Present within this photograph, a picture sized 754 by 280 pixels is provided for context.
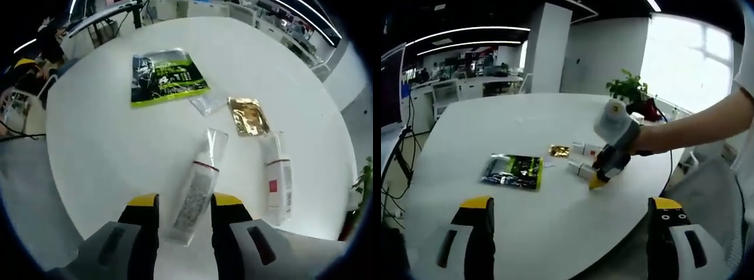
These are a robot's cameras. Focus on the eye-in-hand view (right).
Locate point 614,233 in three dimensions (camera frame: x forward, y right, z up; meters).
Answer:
(0.214, 0.092, -0.185)

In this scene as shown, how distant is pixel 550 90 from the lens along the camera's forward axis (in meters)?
3.030

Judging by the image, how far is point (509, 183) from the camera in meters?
0.290

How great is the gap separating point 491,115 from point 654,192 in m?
0.766

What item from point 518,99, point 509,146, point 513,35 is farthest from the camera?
point 513,35

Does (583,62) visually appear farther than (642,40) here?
Yes

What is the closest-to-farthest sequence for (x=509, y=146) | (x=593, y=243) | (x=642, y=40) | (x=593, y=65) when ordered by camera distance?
(x=593, y=243), (x=509, y=146), (x=642, y=40), (x=593, y=65)

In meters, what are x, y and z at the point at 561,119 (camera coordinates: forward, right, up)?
(0.693, -0.030, 0.105)

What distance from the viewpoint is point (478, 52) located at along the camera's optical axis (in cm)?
327.0

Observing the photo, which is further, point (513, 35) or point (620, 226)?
point (513, 35)

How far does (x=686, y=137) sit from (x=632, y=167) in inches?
9.73

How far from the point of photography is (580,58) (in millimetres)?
3138

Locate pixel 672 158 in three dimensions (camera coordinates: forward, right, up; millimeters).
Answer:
(487, 477, -88)

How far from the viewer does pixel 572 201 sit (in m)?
0.280

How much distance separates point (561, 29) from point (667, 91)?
100.42 inches

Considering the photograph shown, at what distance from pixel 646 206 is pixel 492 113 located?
77.4 centimetres

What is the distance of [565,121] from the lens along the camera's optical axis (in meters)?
0.680

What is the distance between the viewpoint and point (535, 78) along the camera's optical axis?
8.746 ft

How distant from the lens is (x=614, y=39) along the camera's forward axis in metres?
2.260

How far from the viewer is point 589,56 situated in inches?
114.45

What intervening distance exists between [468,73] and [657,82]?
5.205 metres

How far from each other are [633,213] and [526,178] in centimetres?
26.9

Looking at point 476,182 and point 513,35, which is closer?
point 476,182
